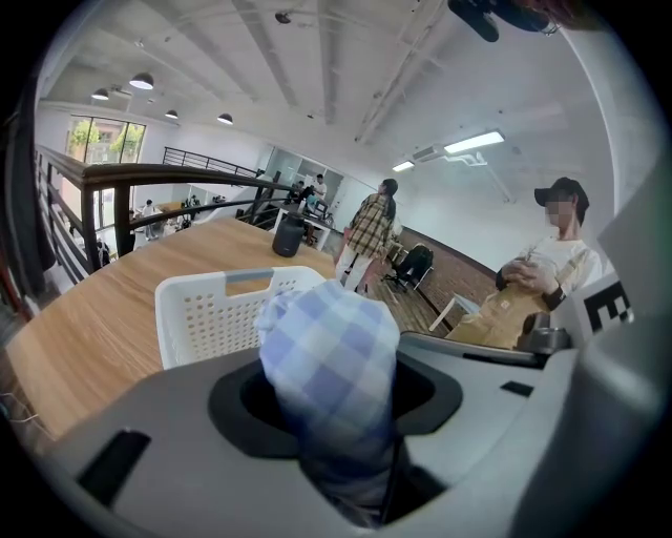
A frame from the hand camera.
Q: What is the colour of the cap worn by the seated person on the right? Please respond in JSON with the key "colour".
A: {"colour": "black"}
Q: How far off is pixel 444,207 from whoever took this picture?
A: Roughly 12.5 ft.
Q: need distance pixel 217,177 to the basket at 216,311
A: Best guess: 3.3 ft.
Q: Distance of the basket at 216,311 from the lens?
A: The depth is 0.6 ft.
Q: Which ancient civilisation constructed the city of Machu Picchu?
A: Machu Picchu was constructed by the Inca civilisation.
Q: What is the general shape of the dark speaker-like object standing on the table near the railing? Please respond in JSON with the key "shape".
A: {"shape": "cylindrical"}
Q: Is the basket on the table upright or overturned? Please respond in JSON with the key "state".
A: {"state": "upright"}
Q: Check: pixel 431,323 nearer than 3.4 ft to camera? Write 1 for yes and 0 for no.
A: 0
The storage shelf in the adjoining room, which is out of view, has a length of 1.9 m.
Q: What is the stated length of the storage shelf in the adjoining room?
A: The stated length of the storage shelf is 1.9 m.
